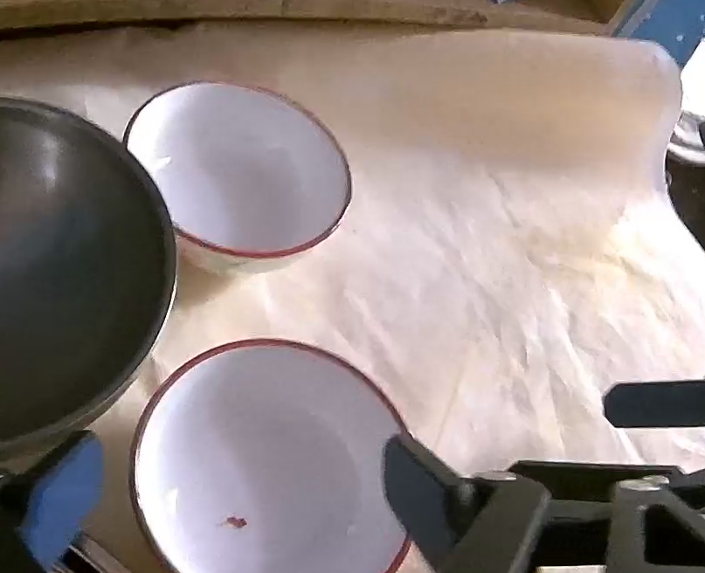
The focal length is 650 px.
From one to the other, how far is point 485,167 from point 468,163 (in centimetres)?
1.1

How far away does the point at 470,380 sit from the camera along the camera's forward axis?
0.269 m

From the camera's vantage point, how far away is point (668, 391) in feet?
0.787

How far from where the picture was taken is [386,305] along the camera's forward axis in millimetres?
274

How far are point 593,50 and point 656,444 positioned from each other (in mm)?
220

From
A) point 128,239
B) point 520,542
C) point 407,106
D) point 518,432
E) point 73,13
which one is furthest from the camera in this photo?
point 407,106

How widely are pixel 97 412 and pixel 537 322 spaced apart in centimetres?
21.1

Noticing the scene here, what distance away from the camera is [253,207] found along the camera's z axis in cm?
26.8

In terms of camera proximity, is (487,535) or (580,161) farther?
(580,161)

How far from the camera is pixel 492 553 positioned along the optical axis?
79mm

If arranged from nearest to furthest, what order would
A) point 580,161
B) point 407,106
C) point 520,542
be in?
point 520,542 → point 407,106 → point 580,161

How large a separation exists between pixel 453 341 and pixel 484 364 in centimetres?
1.7

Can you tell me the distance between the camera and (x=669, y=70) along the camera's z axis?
36.2 centimetres

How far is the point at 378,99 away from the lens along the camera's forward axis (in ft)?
1.073

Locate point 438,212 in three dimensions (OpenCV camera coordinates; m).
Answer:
(0.042, -0.036, 0.316)

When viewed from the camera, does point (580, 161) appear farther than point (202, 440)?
Yes

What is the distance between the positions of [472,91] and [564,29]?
0.276 feet

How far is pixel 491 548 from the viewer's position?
0.263 ft

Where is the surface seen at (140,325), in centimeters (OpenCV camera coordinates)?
(-6.0, 1.1, 17.8)

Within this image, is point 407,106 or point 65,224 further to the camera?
point 407,106

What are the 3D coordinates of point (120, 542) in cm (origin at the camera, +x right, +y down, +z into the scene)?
(-7.0, 8.0, 18.3)

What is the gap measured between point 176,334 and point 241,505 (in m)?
0.066

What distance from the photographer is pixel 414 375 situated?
26.0 centimetres
